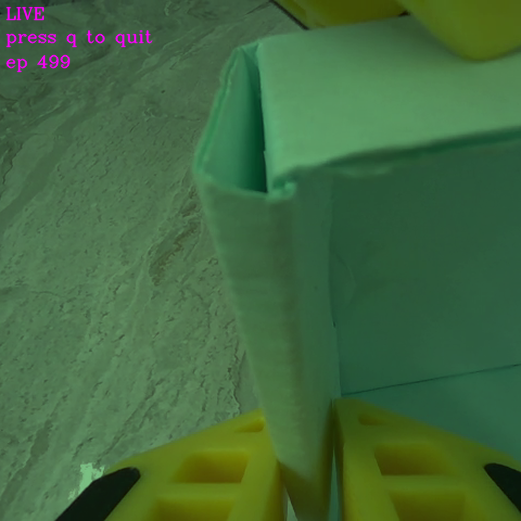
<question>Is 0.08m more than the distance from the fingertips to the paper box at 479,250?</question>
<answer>Yes</answer>
